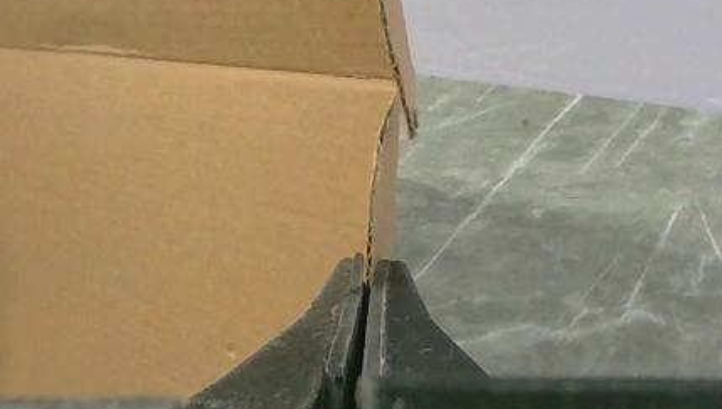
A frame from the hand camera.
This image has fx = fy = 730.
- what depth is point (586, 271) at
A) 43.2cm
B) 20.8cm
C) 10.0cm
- A
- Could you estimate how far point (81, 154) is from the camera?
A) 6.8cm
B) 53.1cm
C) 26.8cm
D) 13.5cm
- C
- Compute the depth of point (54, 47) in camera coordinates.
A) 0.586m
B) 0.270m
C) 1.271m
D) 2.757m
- B
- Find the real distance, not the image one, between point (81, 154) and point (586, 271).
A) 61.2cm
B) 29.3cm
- B
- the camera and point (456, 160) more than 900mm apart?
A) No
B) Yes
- A
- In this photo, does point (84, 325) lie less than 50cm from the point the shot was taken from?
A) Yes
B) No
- A
